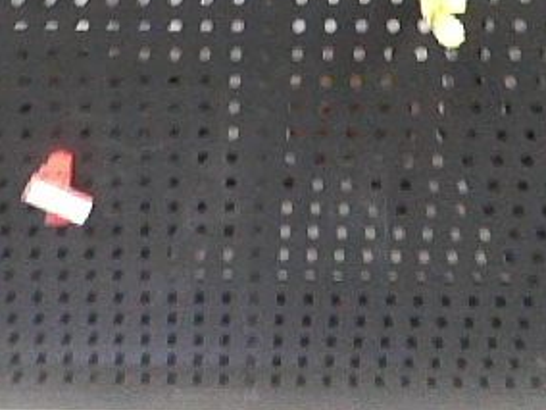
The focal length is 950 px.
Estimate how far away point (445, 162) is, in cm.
51.5
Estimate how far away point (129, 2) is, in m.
0.478
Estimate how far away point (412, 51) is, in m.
0.486
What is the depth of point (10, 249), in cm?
54.3
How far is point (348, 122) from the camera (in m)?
0.503
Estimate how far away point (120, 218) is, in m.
0.535
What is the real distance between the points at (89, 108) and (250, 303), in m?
0.158
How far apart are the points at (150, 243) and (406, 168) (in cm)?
14.9
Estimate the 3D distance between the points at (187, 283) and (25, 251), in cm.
9.6
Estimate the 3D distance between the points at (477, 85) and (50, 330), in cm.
28.5
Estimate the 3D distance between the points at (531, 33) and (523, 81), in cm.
2.7
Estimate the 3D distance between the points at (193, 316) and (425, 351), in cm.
14.6
